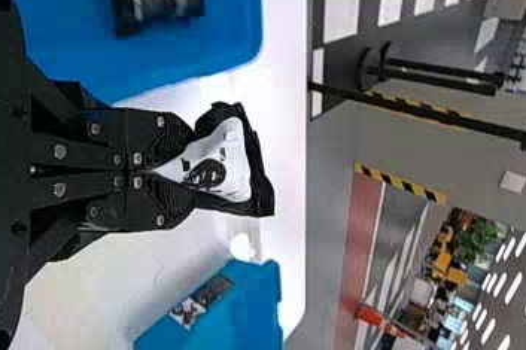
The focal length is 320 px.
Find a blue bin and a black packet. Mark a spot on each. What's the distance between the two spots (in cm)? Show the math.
Blue bin: pixel (231, 323), depth ≈ 59.9 cm
Black packet: pixel (142, 8), depth ≈ 28.0 cm
Difference in the image plane ≈ 43.0 cm
Depth difference = 59.9 − 28.0 = 31.9 cm
Straight-line distance = √(difference in the image plane² + depth difference²) = √(43.0² + 31.9²) = 53.5 cm
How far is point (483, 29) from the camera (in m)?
5.728
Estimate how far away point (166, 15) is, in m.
0.299
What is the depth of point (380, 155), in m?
2.634
